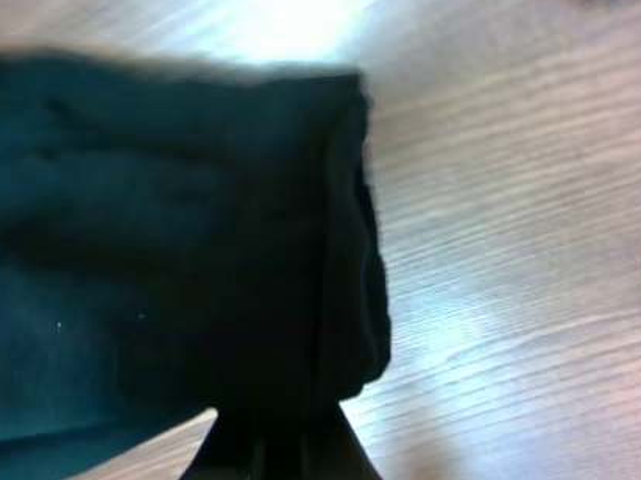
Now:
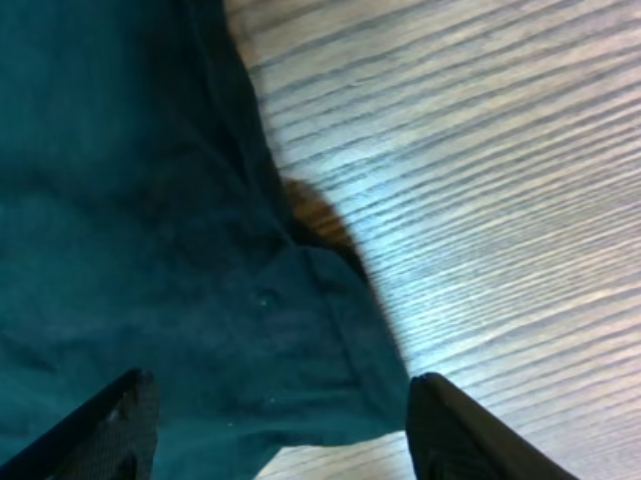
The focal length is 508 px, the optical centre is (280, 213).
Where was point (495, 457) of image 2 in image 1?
on the gripper
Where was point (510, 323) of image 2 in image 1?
[535, 332]
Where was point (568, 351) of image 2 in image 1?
[577, 360]
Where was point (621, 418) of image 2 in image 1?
[628, 429]
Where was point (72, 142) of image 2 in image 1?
[299, 194]
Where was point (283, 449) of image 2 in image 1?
hidden
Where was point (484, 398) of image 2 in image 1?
[520, 392]
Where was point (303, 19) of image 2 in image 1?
[417, 144]
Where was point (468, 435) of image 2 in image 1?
on the gripper
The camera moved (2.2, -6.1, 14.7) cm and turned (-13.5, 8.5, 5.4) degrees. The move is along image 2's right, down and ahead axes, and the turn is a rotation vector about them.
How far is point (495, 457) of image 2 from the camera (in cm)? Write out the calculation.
Same point in image 1: it moves with the camera, so can't triangulate
Depth ~ 6.1 cm
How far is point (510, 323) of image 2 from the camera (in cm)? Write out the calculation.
Same point in image 1: (535, 332)
Lens distortion: small
Corrected for the turn = (535, 332) rotated by (13.5, -8.5, -5.4) degrees = (446, 188)
Shift in y = 188 - 323 = -135 px
Pixels from centre = 188 - 213 = -25 px
Depth = (focal length * move down - pixels from centre * move ahead) / shift = (508 * (-6.1) - (-25) * 14.7) / (-135) = (-3098.8 - (-367.5)) / (-135) = -2731.3 / (-135) = 20.2 cm
